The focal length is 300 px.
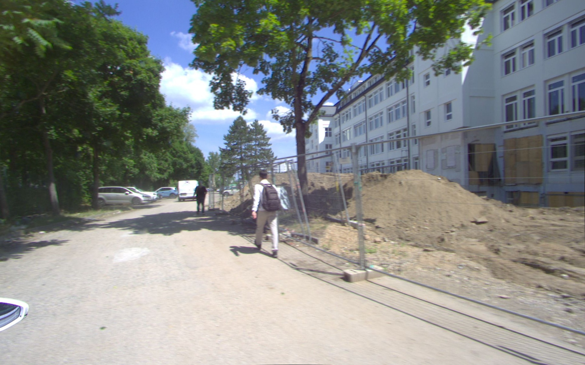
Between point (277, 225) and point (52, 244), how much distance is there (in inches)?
237

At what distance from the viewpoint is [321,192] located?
1366 cm

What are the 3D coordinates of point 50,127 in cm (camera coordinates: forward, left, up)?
(1254, 1016, 245)

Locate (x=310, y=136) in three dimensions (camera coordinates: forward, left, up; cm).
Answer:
(1366, -79, 226)

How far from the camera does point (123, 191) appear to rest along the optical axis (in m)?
26.7

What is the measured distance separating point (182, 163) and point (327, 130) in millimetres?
34652

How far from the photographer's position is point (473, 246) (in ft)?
22.3

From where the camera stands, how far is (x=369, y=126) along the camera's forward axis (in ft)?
177

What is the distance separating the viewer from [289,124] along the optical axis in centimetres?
1370

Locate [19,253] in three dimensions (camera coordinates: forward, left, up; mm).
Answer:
(6575, 5999, -1380)

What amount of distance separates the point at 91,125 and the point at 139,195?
10.2m

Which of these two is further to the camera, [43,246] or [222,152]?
[222,152]

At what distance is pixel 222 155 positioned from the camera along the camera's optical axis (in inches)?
2776

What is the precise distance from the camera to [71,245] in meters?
7.45

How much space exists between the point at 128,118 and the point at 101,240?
9.55m

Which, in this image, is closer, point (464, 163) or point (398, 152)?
point (464, 163)

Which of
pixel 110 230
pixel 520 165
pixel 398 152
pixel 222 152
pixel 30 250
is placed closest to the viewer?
pixel 30 250

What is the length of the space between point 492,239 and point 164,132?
17808 millimetres

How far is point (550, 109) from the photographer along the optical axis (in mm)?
23563

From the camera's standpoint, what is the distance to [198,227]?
10.3 metres

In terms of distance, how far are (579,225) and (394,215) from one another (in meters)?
5.42

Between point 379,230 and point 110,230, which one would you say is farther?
point 110,230

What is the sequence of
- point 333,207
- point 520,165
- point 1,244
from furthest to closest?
point 520,165, point 333,207, point 1,244
